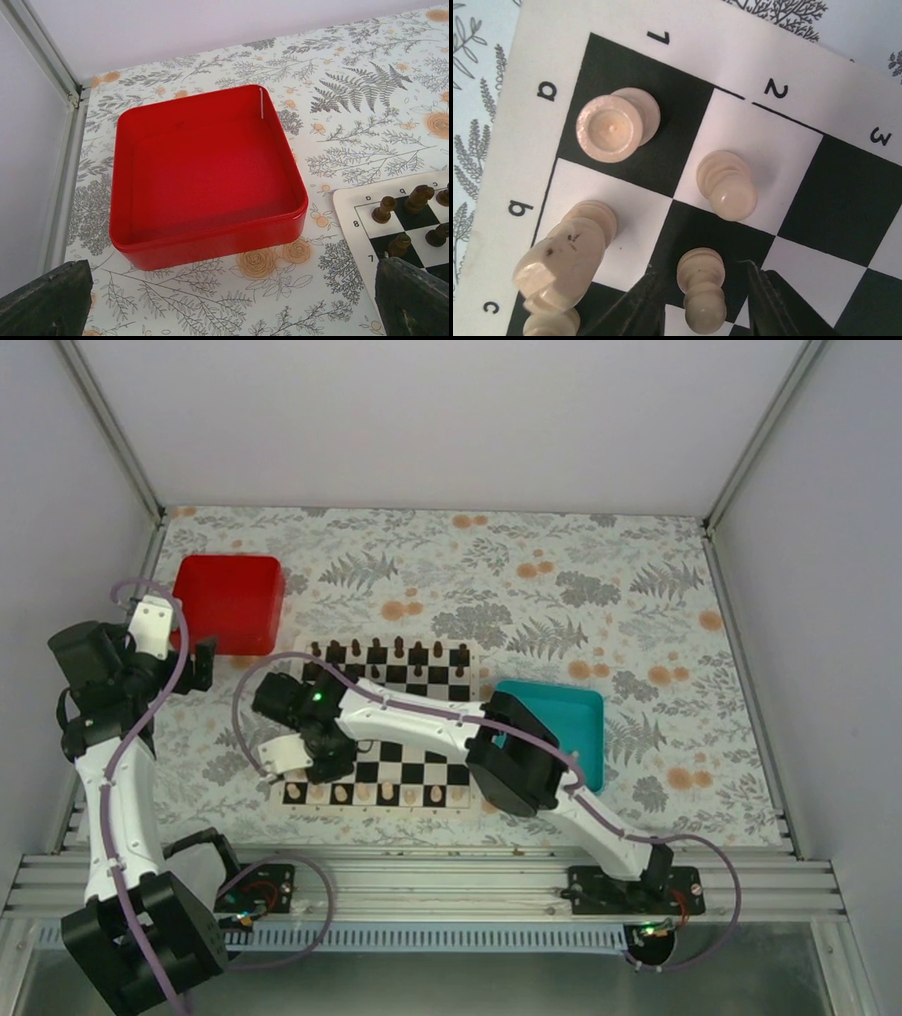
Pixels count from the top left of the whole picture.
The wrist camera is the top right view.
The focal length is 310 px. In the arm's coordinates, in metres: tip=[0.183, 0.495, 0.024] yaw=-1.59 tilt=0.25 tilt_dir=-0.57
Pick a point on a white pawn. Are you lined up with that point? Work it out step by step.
White pawn: pixel (703, 288)
Going straight down, the gripper lands at: (712, 289)
Offset right in the picture ≈ -0.004 m
Offset up in the picture ≈ 0.005 m
Picture right, in the arm's axes = (cos(yaw), sin(yaw)) = (cos(-1.59), sin(-1.59)) = (-0.019, -1.000)
Picture up, in the arm's axes = (-sin(yaw), cos(yaw)) = (1.000, -0.019)
Move = offset right × picture right + offset up × picture up = -0.004 × (-0.019, -1.000) + 0.005 × (1.000, -0.019) = (0.005, 0.004) m
Target = tip + move = (0.183, 0.495) + (0.005, 0.004) = (0.188, 0.499) m
Length of the move = √(0.005² + 0.004²) = 0.006 m
Lined up (within 0.02 m)? 0.006 < 0.02, so yes
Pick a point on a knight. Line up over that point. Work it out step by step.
Knight: pixel (560, 263)
Going straight down, the gripper lands at: (712, 289)
Offset right in the picture ≈ -0.036 m
Offset up in the picture ≈ 0.021 m
Picture right, in the arm's axes = (cos(yaw), sin(yaw)) = (cos(-1.59), sin(-1.59)) = (-0.019, -1.000)
Picture up, in the arm's axes = (-sin(yaw), cos(yaw)) = (1.000, -0.019)
Move = offset right × picture right + offset up × picture up = -0.036 × (-0.019, -1.000) + 0.021 × (1.000, -0.019) = (0.022, 0.036) m
Target = tip + move = (0.183, 0.495) + (0.022, 0.036) = (0.205, 0.531) m
Length of the move = √(0.022² + 0.036²) = 0.042 m
Lined up before moving (within 0.02 m)? 0.042 ≥ 0.02, so no
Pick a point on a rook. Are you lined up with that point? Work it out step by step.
Rook: pixel (614, 128)
Going straight down, the gripper lands at: (712, 289)
Offset right in the picture ≈ -0.022 m
Offset up in the picture ≈ 0.051 m
Picture right, in the arm's axes = (cos(yaw), sin(yaw)) = (cos(-1.59), sin(-1.59)) = (-0.019, -1.000)
Picture up, in the arm's axes = (-sin(yaw), cos(yaw)) = (1.000, -0.019)
Move = offset right × picture right + offset up × picture up = -0.022 × (-0.019, -1.000) + 0.051 × (1.000, -0.019) = (0.051, 0.021) m
Target = tip + move = (0.183, 0.495) + (0.051, 0.021) = (0.234, 0.516) m
Length of the move = √(0.051² + 0.021²) = 0.055 m
Lined up (within 0.02 m)? 0.055 ≥ 0.02, so no
